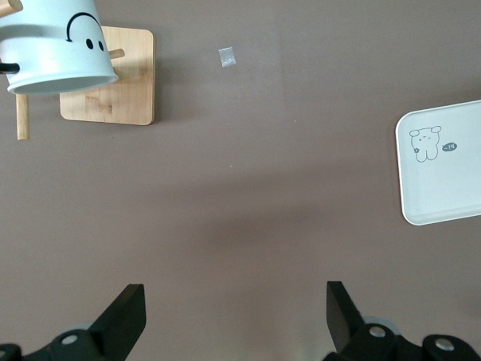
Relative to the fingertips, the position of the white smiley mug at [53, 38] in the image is higher.
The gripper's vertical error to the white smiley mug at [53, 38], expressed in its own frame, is 17 centimetres up.
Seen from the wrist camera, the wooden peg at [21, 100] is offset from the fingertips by 23 centimetres to the left.
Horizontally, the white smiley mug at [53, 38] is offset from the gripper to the left.
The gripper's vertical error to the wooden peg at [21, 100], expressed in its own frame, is 12 centimetres up.
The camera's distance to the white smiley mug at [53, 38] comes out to 26 centimetres.
